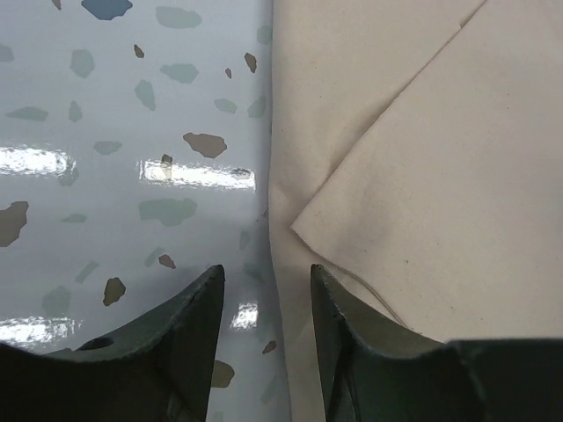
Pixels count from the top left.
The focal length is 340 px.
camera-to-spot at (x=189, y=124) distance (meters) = 0.164
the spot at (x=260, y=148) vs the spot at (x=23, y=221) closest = spot at (x=23, y=221)
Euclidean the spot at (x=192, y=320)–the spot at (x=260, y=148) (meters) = 0.109
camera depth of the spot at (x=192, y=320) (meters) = 0.091
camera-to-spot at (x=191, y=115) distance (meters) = 0.165
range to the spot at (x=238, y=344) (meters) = 0.174
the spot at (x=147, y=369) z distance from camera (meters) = 0.061
